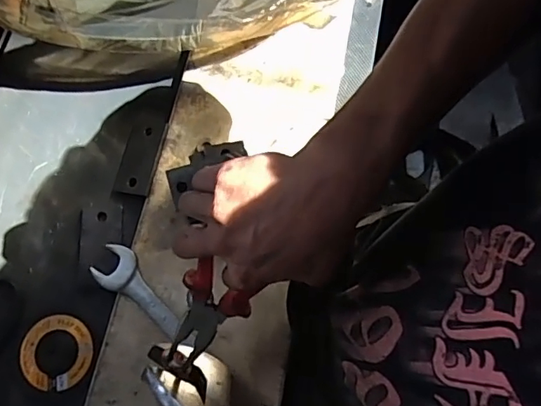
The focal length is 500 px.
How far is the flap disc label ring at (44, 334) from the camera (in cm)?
57.9
